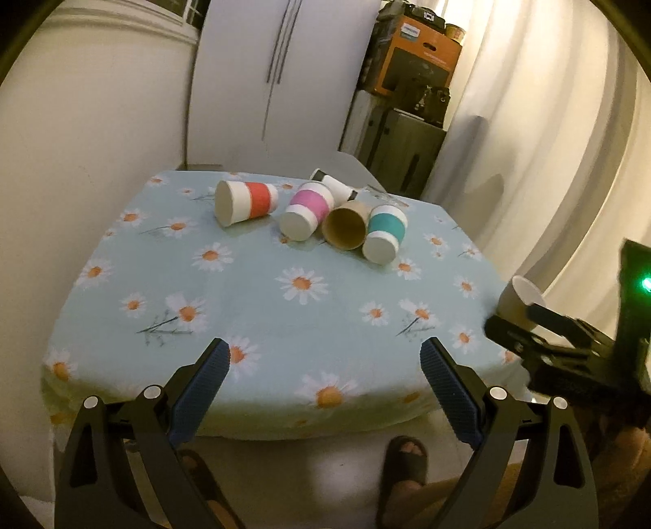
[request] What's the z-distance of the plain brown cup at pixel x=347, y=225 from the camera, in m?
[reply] 0.404 metres
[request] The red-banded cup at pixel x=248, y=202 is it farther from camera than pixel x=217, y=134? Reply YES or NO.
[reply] NO
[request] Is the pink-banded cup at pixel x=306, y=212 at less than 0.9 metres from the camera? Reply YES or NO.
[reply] YES
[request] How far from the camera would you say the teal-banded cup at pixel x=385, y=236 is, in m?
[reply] 0.366 metres
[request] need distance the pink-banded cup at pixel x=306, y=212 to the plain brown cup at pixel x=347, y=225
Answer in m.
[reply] 0.075 metres
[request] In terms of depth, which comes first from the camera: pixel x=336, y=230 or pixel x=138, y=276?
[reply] pixel x=138, y=276
